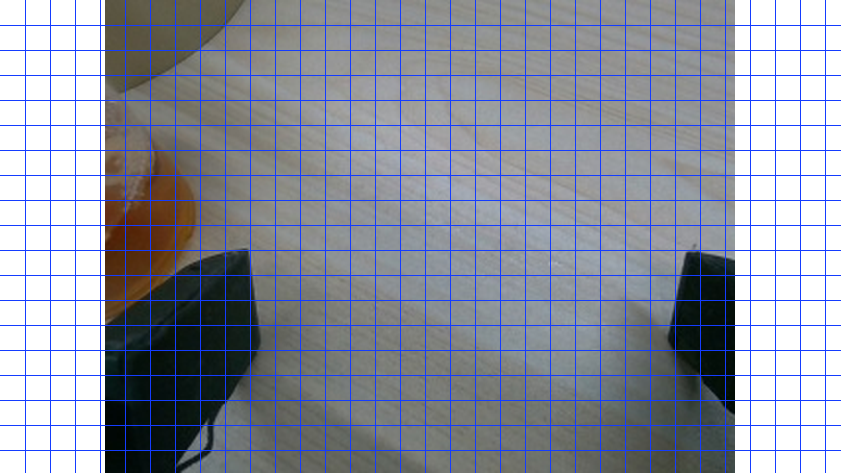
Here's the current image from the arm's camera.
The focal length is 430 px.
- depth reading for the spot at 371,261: 4.2 inches
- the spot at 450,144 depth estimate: 4.8 inches
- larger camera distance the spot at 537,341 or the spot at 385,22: The spot at 385,22
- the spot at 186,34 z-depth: 5.4 inches
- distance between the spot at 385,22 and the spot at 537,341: 4.5 inches
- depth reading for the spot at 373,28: 5.7 inches
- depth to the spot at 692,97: 5.1 inches
